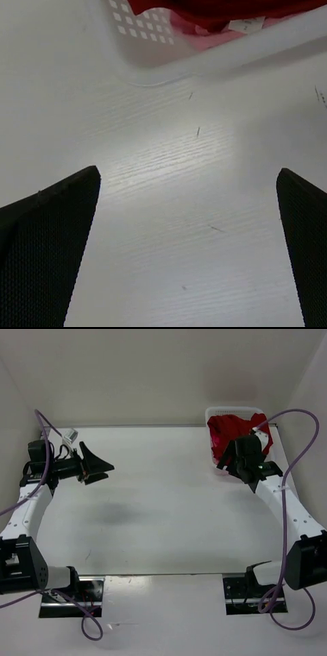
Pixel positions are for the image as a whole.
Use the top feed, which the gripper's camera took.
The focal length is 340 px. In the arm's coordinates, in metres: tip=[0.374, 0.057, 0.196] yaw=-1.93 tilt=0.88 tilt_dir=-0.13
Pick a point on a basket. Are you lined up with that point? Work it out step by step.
Basket: pixel (304, 26)
Going straight down, the gripper lands at: (245, 149)
Error right in the image ~ 0.051 m
Error up in the image ~ 0.083 m
Image right, in the arm's axes = (cos(yaw), sin(yaw)) = (cos(-1.93), sin(-1.93)) = (-0.352, -0.936)
Image up, in the arm's axes = (-sin(yaw), cos(yaw)) = (0.936, -0.352)
Move = error right * image right + error up * image up = 0.051 * (-0.352, -0.936) + 0.083 * (0.936, -0.352) = (0.060, -0.077) m
Target = tip + move = (0.374, 0.057) + (0.060, -0.077) = (0.434, -0.020) m
Length of the move = sqrt(0.060**2 + (-0.077)**2) = 0.098 m
Lined up (within 0.02 m)? 0.098 >= 0.02, so no
